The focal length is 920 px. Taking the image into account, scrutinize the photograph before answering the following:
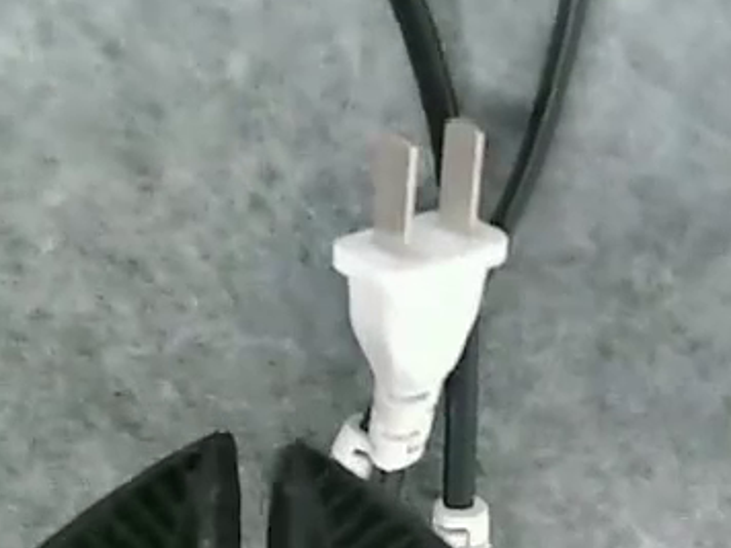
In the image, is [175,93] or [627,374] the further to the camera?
[627,374]

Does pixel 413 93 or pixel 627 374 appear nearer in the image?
pixel 413 93

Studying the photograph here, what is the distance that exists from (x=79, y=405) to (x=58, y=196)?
39 mm

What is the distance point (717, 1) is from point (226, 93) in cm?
7.2

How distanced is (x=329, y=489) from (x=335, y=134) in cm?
5.4

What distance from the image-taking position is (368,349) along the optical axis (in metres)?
0.140

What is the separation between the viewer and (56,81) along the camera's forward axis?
5.42 inches

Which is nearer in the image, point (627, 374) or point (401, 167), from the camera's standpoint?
point (401, 167)

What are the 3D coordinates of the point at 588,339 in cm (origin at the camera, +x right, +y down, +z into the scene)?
(3.7, 1.1, 15.8)

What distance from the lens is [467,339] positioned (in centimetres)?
15.2

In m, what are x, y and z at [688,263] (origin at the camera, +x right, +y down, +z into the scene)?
(0.052, -0.002, 0.153)

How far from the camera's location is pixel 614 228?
0.492 feet

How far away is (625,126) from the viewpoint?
144 mm

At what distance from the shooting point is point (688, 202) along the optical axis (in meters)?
0.148

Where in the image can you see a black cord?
(403, 11)

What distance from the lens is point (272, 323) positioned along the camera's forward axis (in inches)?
6.08

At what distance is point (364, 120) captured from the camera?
14.1 cm

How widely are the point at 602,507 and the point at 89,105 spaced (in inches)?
4.50
